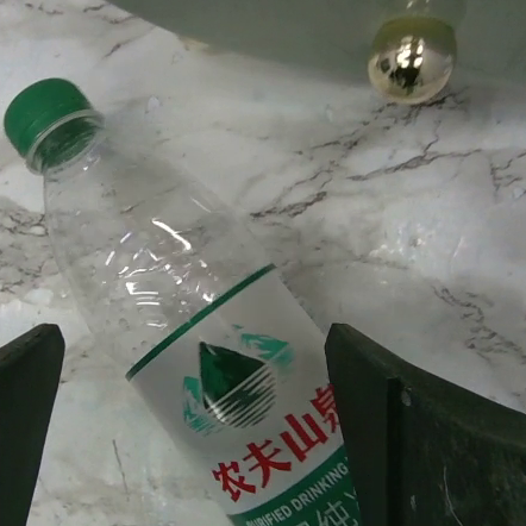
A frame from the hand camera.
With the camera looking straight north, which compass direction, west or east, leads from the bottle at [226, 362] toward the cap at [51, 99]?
West
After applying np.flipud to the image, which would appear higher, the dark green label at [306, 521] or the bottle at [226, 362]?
The dark green label
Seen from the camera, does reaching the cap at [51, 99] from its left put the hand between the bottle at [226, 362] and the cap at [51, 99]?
No
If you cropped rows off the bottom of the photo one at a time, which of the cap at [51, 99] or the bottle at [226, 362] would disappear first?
The bottle
